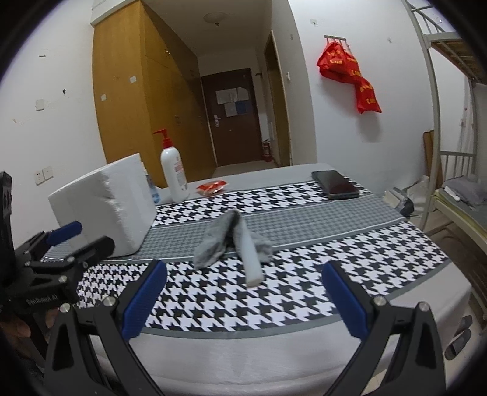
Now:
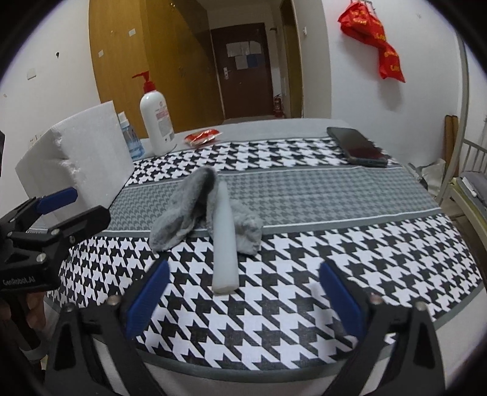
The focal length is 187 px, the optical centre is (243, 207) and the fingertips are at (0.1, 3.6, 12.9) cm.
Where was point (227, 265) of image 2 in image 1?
[254, 269]
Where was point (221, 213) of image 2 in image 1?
[245, 239]
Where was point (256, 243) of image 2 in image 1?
[270, 255]
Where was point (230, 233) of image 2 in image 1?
[253, 250]
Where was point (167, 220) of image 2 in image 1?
[207, 246]
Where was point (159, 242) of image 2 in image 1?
[202, 261]
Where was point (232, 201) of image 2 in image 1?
[250, 232]
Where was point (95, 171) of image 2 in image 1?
[132, 210]
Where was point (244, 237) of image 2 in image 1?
[261, 252]
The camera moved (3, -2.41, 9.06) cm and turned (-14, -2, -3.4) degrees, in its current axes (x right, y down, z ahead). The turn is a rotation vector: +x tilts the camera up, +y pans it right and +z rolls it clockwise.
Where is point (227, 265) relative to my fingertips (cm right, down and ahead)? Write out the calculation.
In image 1: (254, 269)
Lens distortion: small
Corrected for the turn = (254, 269) rotated by (14, 2, 3.4) degrees = (258, 222)
Disparity in y = 222 − 265 = -43 px
Pixels from centre = 222 − 207 = 15 px
Depth = (focal length × move down − pixels from centre × move ahead) / disparity = (187 × (-2.41) − 15 × 9.06) / (-43) = (-450.67 − 135.9) / (-43) = -586.57 / (-43) = 13.6 cm
Right of the camera ≈ -1.2 cm
Down from the camera ≈ 4.4 cm
From the fingertips = (right, down, depth) − fingertips = (-1.2, 4.4, 13.6) − (0.1, 3.6, 12.9) = (-1.3, 0.8, 0.7) cm
Between the fingers? maybe
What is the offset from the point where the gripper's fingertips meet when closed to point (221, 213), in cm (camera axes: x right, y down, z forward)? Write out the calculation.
In image 1: (245, 239)
Lens distortion: small
Corrected for the turn = (245, 239) rotated by (14, 2, 3.4) degrees = (251, 193)
Disparity in x = 251 − 221 = 30 px
Pixels from centre = 251 − 243 = 8 px
Depth = (focal length × move right − pixels from centre × move ahead) / disparity = (187 × 3 − 8 × 9.06) / 30 = (561 − 72.48) / 30 = 488.52 / 30 = 16.3 cm
Right of the camera = (x − centre x) × depth / focal length = (221 − 243) × 16.3 / 187 = -1.9 cm
Down from the camera = (y − centre y) × depth / focal length = (213 − 207) × 16.3 / 187 = 0.5 cm
From the fingertips = (right, down, depth) − fingertips = (-1.9, 0.5, 16.3) − (0.1, 3.6, 12.9) = (-2.0, -3.1, 3.4) cm
Between the fingers? no
